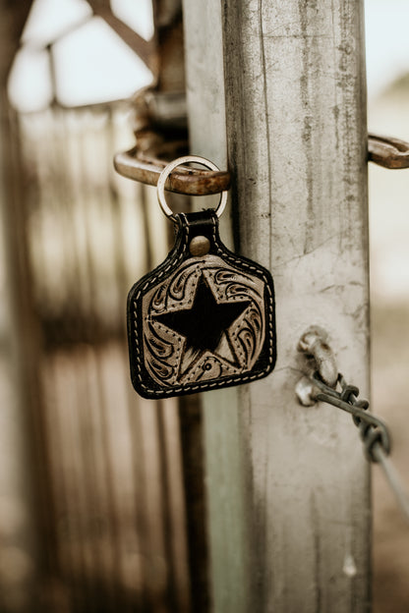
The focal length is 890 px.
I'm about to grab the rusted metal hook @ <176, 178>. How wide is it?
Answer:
1.2 cm
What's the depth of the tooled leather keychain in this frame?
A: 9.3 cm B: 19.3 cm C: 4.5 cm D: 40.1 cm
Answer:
D: 40.1 cm
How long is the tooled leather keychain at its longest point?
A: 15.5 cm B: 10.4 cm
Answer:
B: 10.4 cm
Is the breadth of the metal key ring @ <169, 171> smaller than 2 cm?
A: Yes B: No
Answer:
B: No
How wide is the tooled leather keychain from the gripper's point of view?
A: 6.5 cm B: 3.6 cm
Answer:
A: 6.5 cm
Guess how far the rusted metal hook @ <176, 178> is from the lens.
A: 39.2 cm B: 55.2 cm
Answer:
A: 39.2 cm
